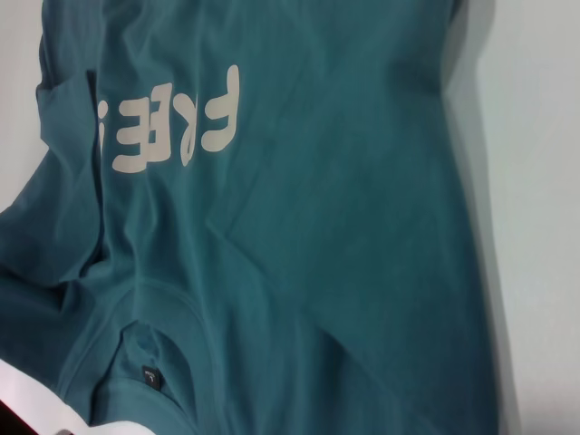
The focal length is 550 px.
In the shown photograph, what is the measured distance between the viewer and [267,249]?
276mm

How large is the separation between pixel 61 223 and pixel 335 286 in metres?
0.307

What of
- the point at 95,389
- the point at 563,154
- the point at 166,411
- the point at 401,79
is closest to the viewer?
the point at 563,154

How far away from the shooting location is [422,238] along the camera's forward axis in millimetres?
215

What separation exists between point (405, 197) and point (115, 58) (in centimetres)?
29.0

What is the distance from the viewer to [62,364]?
43.4cm

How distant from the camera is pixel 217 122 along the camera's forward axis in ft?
1.060

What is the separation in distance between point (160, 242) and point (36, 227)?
186mm

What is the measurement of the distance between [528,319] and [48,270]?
385mm

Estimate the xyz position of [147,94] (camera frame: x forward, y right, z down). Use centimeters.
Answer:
(39.3, -10.6, -9.0)

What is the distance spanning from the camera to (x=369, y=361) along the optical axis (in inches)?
8.96

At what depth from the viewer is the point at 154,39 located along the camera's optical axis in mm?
381

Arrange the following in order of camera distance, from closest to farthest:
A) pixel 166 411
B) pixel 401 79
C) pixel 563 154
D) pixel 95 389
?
1. pixel 563 154
2. pixel 401 79
3. pixel 166 411
4. pixel 95 389

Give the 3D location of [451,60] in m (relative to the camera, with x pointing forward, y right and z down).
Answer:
(0.217, 0.061, -0.063)

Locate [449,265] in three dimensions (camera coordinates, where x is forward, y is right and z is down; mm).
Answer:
(208, 58, 17)

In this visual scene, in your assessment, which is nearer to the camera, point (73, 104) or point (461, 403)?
point (461, 403)

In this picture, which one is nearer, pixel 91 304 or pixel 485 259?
pixel 485 259

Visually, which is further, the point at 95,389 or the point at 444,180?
the point at 95,389

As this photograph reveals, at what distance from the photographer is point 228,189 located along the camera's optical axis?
0.305 meters

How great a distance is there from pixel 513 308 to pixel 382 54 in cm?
11.6

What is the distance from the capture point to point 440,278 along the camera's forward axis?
0.209m

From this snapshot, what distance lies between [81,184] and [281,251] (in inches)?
9.75

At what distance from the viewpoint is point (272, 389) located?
0.894 feet
